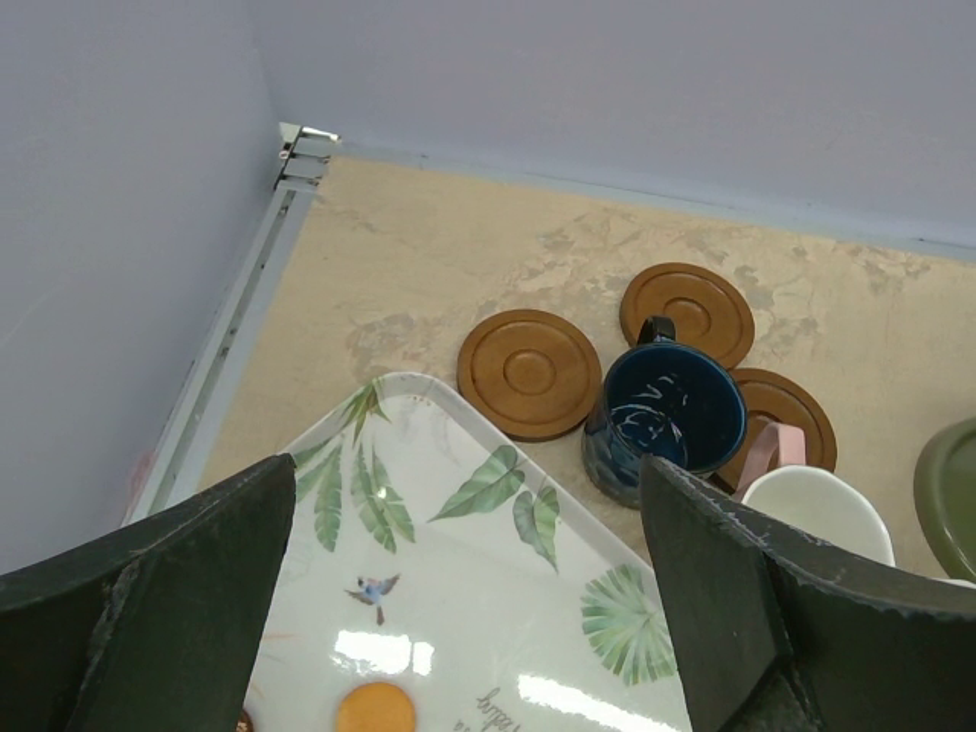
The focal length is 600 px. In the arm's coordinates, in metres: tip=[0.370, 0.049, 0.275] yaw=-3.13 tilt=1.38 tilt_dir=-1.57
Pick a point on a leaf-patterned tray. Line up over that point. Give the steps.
Leaf-patterned tray: pixel (446, 575)
Where the gripper would land: (453, 619)
Gap right in the picture ≈ -0.006 m
Gap up in the picture ≈ 0.026 m
Picture right, in the arm's axes = (cos(yaw), sin(yaw)) = (cos(-3.13), sin(-3.13)) = (-1.000, -0.012)
Picture up, in the arm's axes = (-sin(yaw), cos(yaw)) = (0.012, -1.000)
Move = gap right × picture right + gap up × picture up = -0.006 × (-1.000, -0.012) + 0.026 × (0.012, -1.000) = (0.006, -0.026) m
New position = tip + move = (0.370, 0.049) + (0.006, -0.026) = (0.376, 0.023) m
Distance to move = √(0.006² + (-0.026)²) = 0.027 m
Lined up before the move (within 0.02 m)? 0.027 ≥ 0.02, so no
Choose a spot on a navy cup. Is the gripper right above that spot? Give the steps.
Navy cup: pixel (668, 403)
Where the gripper would land: (453, 619)
Gap right in the picture ≈ 0.143 m
Gap up in the picture ≈ 0.134 m
Picture right, in the arm's axes = (cos(yaw), sin(yaw)) = (cos(-3.13), sin(-3.13)) = (-1.000, -0.012)
Picture up, in the arm's axes = (-sin(yaw), cos(yaw)) = (0.012, -1.000)
Move = gap right × picture right + gap up × picture up = 0.143 × (-1.000, -0.012) + 0.134 × (0.012, -1.000) = (-0.141, -0.136) m
New position = tip + move = (0.370, 0.049) + (-0.141, -0.136) = (0.229, -0.087) m
Distance to move = √((-0.141)² + (-0.136)²) = 0.196 m
Lined up (within 0.02 m)? 0.196 ≥ 0.02, so no
